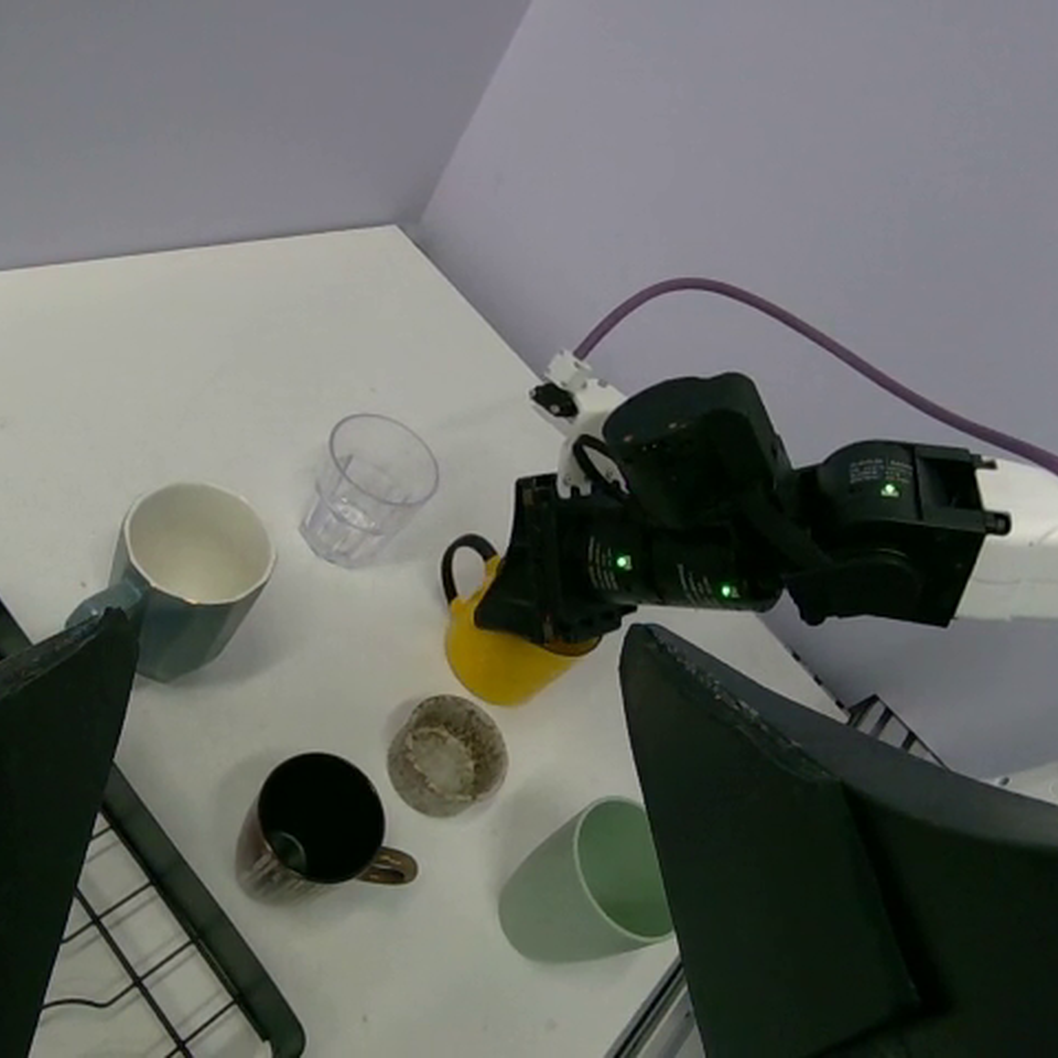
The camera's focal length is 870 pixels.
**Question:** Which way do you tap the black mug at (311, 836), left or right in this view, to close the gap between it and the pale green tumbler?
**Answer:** right

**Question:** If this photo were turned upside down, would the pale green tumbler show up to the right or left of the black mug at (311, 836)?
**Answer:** left

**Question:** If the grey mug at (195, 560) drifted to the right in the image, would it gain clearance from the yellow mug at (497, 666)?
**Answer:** no

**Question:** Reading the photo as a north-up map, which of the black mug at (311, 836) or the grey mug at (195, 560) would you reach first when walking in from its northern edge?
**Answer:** the grey mug

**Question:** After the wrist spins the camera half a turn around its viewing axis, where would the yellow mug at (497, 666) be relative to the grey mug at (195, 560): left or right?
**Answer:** left

